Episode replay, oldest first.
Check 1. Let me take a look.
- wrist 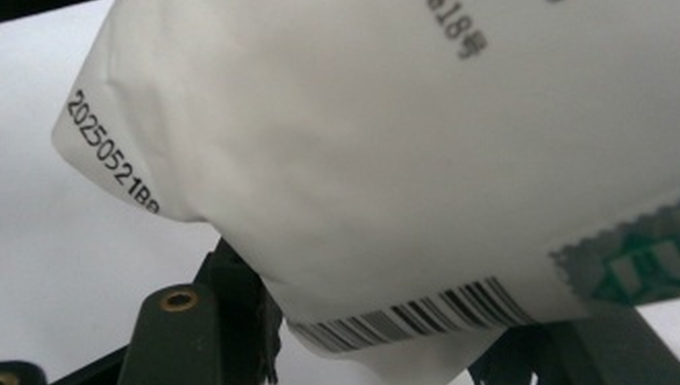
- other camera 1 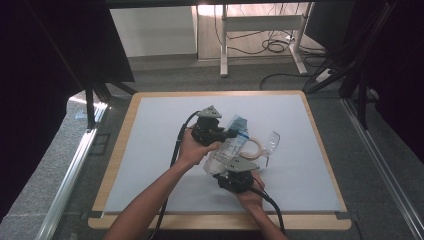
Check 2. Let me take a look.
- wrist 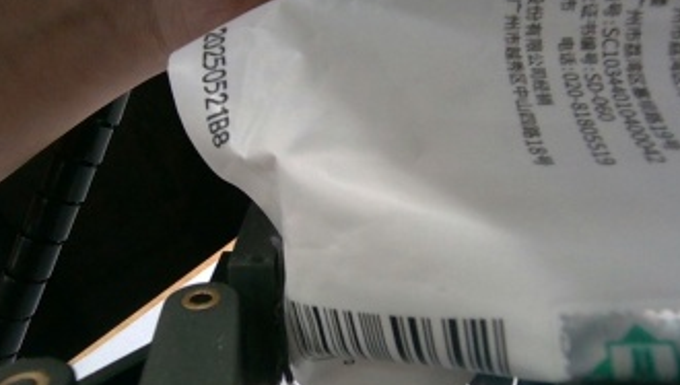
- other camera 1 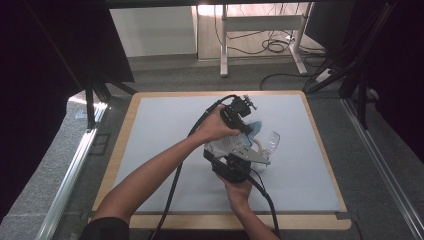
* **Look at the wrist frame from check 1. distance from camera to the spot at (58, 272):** 6.1 inches
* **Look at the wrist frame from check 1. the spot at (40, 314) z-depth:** 5.6 inches
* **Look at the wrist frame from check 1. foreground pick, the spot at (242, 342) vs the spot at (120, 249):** The spot at (242, 342)
